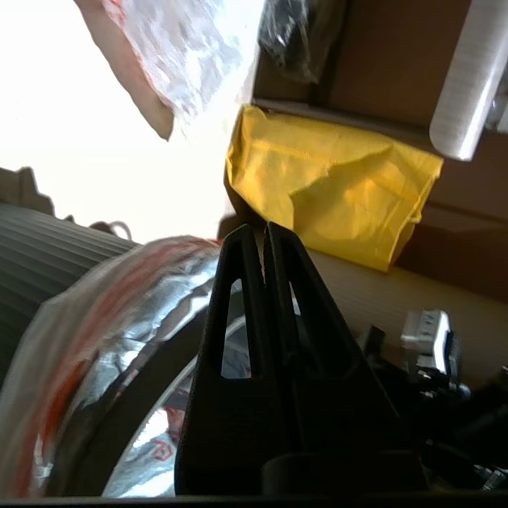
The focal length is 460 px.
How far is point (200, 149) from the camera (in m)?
0.749
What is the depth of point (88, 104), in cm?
51.1
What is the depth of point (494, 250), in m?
0.933
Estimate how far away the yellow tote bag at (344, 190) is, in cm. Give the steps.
Actual span ≈ 34.5 cm
Edge pixels: (227, 152), (421, 216)
Span in pixels = sqrt((421 - 227)^2 + (216 - 152)^2) = 204 px
Depth = focal length * actual span / span in pixels = 460 * 34.5 / 204 = 77.8 cm
